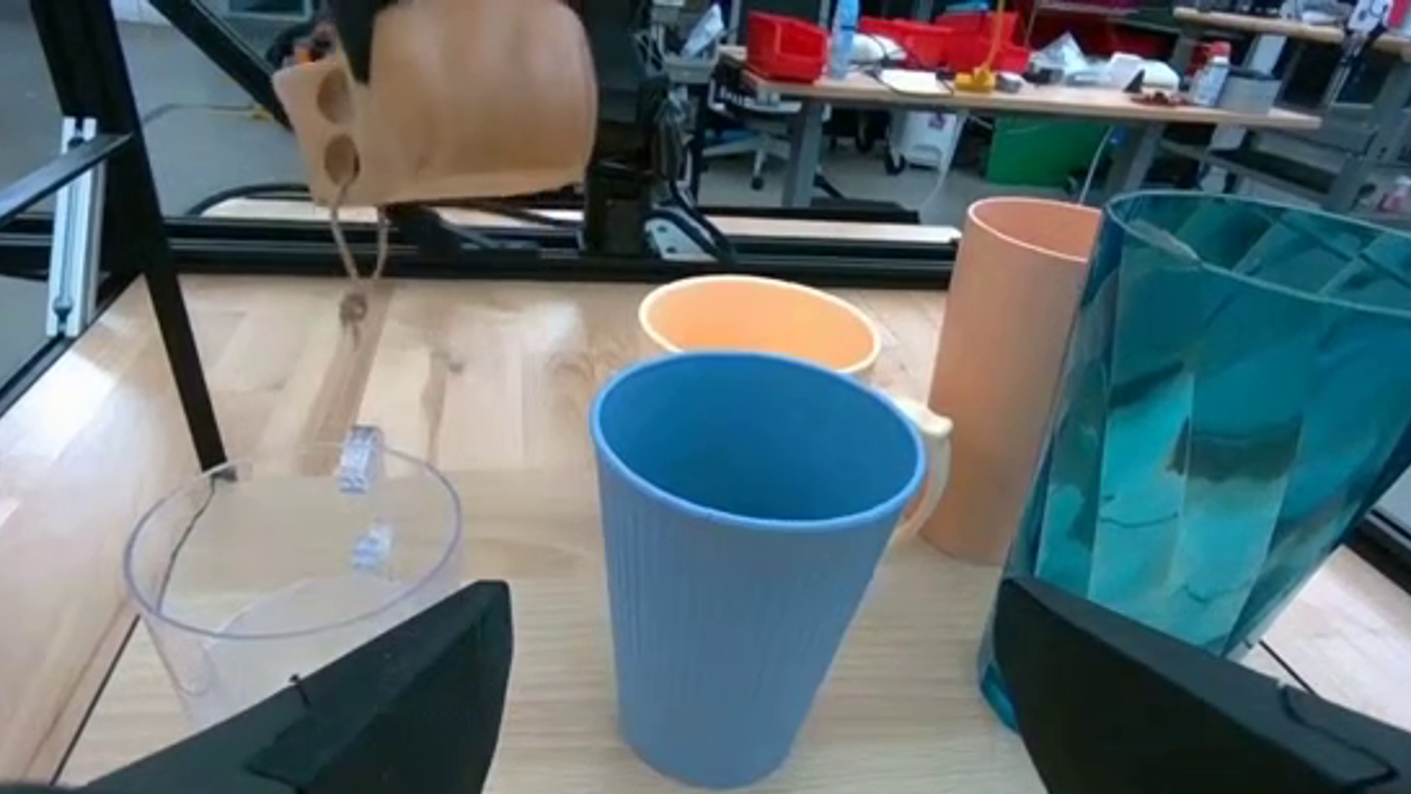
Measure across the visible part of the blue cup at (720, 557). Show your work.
Actual size ≈ 6.8 cm
Opposite edges: (600, 497), (849, 622)
Size in the image = √((849 - 600)² + (622 - 497)²) = 279 px
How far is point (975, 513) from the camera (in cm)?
33.3
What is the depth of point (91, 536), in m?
0.372
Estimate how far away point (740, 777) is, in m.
0.240
